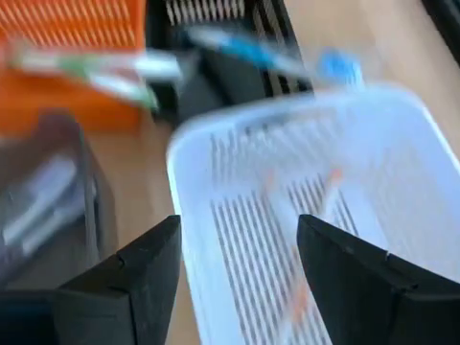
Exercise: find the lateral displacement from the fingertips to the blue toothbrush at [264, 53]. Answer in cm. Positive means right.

3.0

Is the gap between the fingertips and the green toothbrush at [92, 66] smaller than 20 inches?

Yes.

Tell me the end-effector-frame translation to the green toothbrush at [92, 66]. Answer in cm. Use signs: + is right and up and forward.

-9.4, 5.0, 13.7

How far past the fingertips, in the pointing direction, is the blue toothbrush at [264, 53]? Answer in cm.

14.4

